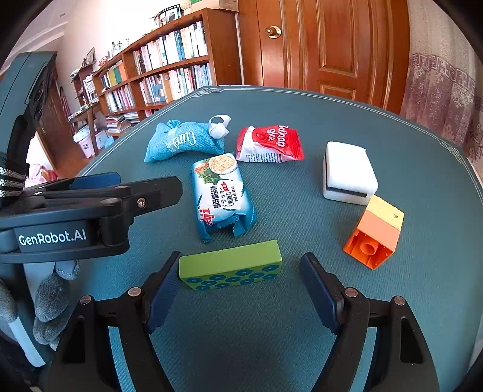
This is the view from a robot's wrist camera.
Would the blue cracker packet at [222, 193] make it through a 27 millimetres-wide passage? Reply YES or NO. NO
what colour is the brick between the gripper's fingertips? the brick between the fingertips is green.
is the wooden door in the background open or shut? it looks shut
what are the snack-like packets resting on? they're resting on the table.
